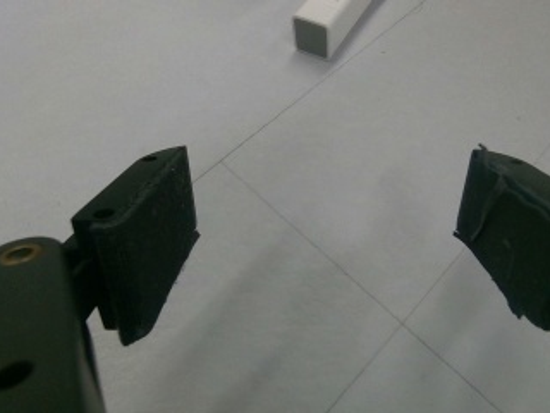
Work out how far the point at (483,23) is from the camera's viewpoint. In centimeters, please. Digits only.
17.7
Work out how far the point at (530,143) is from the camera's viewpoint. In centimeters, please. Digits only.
14.2
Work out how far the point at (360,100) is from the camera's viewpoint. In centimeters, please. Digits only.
16.3
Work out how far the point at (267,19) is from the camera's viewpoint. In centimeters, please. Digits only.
19.6
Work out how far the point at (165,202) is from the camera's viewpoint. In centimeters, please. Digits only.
9.3
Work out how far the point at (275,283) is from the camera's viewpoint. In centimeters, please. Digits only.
12.8
